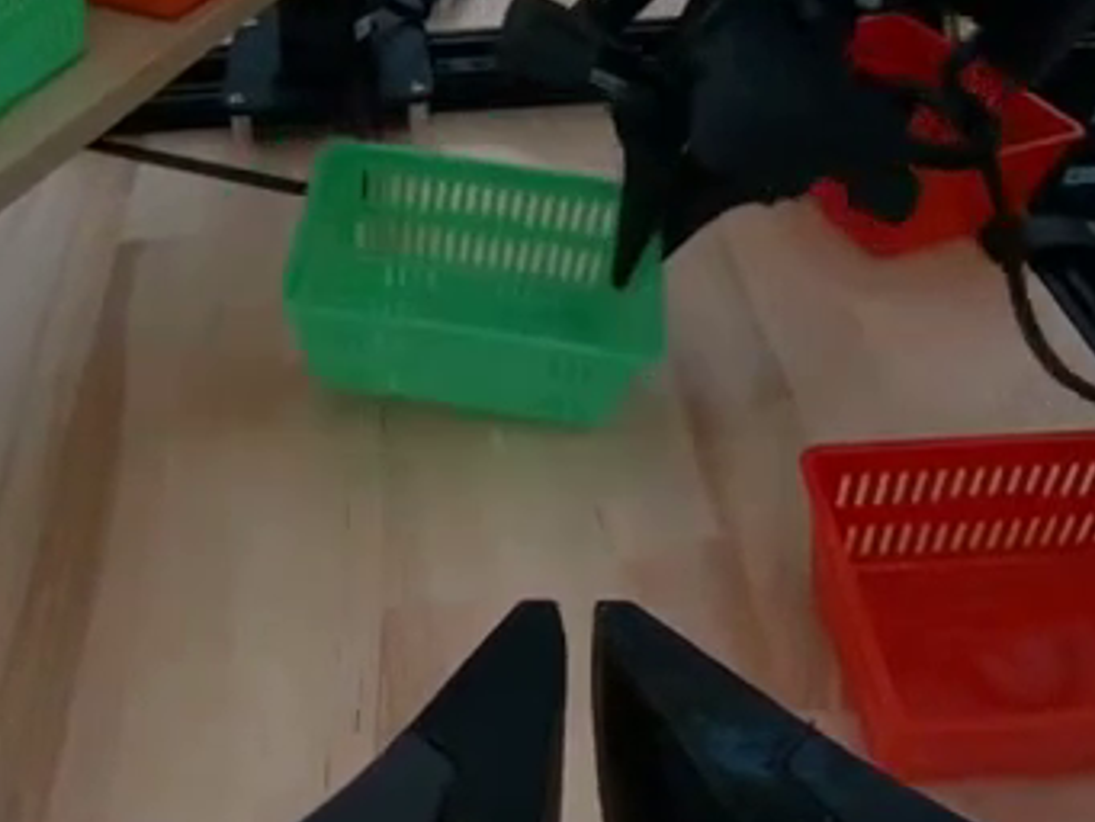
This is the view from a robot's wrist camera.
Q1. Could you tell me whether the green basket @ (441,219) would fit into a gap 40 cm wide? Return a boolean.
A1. True

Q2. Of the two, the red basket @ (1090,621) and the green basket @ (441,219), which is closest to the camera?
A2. The nearer one is the red basket.

